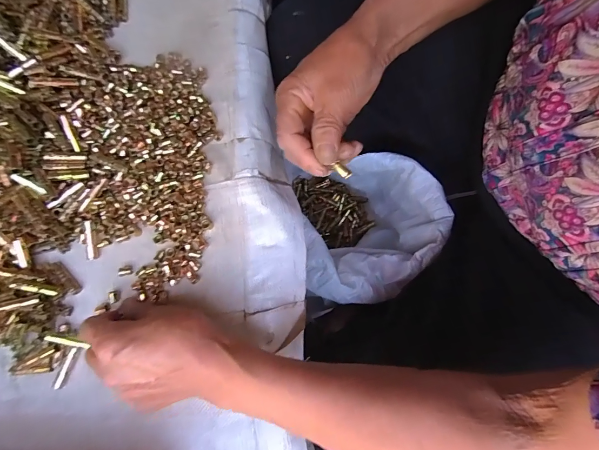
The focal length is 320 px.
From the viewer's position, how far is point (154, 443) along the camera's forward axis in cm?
30.3

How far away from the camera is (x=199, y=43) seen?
0.357 m

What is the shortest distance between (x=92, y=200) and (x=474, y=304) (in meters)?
0.434

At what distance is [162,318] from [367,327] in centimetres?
25.8

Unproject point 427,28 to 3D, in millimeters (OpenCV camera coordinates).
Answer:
(118, -181, 299)

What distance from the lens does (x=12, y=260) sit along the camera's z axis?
0.320m

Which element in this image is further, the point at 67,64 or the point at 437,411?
the point at 67,64

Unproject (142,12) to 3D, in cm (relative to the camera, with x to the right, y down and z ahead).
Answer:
(-17.7, -24.1, 36.8)

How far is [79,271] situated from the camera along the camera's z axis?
1.074 feet

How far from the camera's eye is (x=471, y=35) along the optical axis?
375 millimetres

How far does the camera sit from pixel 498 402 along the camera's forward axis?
21.0 cm

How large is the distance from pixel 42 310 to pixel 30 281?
0.099 ft

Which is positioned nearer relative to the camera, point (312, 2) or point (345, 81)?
point (345, 81)

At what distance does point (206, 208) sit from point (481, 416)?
27.7 cm

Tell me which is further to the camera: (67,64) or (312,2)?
(312,2)

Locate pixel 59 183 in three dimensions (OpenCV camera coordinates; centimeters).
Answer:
(-24.2, -4.2, 32.6)

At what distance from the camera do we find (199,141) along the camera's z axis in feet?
1.093

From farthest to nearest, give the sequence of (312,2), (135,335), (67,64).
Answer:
1. (312,2)
2. (67,64)
3. (135,335)

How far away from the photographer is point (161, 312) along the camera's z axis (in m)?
0.268

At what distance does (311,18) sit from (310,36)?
0.022m

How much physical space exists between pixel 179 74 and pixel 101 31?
0.106m

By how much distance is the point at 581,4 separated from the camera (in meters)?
0.207

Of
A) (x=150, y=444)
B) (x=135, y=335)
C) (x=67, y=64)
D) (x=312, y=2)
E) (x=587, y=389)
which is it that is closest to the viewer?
(x=587, y=389)
